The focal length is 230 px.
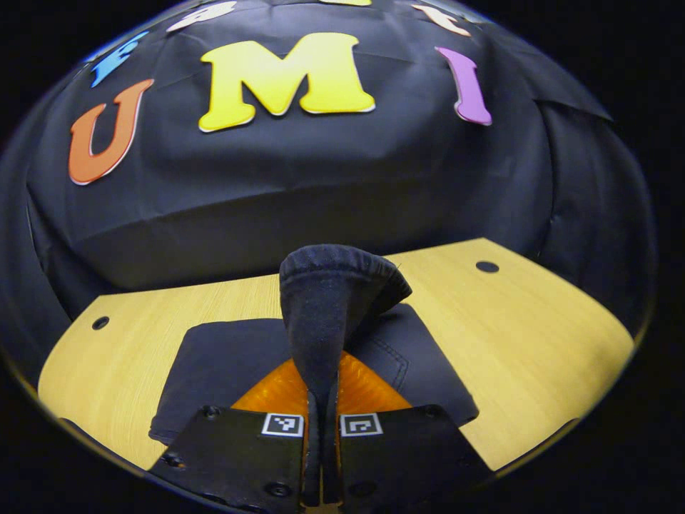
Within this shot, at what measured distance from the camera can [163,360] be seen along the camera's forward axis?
230 millimetres

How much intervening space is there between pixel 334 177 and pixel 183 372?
44.3 cm

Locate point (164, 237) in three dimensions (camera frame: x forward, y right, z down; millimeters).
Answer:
(389, -388, -52)

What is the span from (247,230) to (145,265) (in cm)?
29.8

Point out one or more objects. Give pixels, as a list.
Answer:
- desk (536, 328)

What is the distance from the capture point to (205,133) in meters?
0.33

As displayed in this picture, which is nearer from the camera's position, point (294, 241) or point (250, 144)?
point (250, 144)

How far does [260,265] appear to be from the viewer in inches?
18.91

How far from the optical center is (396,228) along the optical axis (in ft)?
1.71

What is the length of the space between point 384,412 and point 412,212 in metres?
0.51

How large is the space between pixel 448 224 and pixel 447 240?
0.167 ft

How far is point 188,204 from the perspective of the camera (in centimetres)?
37.6

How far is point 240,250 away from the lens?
0.45m

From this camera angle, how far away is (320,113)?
37.0 cm

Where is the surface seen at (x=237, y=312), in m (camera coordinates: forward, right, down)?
(0.361, -0.183, 0.111)

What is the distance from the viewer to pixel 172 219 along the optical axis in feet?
1.24

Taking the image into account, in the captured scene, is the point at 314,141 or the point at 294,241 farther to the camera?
the point at 294,241

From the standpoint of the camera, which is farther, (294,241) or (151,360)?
(294,241)
